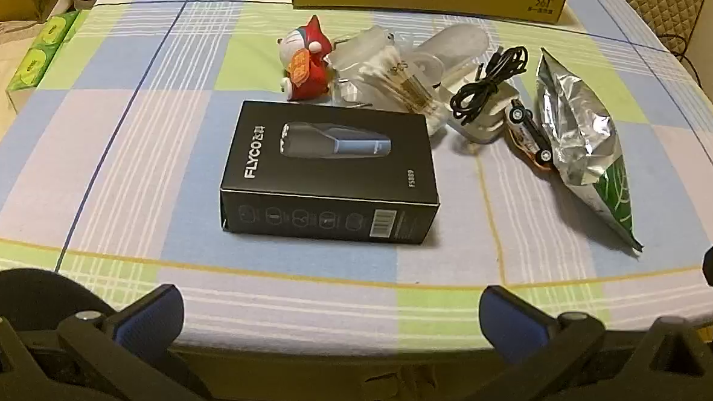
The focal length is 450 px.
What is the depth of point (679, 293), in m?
0.26
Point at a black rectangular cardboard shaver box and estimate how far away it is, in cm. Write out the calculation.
Position in the image: (309, 171)
Edge pixels: (226, 165), (434, 179)
Size in pixels = √((434 - 226)² + (179 - 165)²) = 208 px
Actual size ≈ 12.3 cm
Depth = focal length · actual size / size in pixels = 450 · 12.3 / 208 = 26.6 cm
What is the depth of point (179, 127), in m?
0.34
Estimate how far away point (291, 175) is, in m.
0.26
